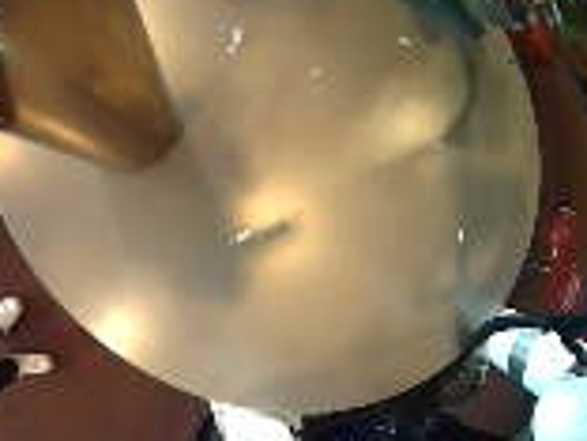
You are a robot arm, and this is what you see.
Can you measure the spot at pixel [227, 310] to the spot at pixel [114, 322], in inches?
5.4 inches.
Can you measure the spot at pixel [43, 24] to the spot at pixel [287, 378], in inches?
15.2 inches.
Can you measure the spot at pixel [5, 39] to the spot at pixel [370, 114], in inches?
13.8 inches.
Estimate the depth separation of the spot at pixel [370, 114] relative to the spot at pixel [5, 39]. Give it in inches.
11.8 inches.
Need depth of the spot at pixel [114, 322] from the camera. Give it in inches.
10.4 inches.
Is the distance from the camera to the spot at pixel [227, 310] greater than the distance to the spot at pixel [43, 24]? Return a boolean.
True
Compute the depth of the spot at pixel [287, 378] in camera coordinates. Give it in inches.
13.0 inches.
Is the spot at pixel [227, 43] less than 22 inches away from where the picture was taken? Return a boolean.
True
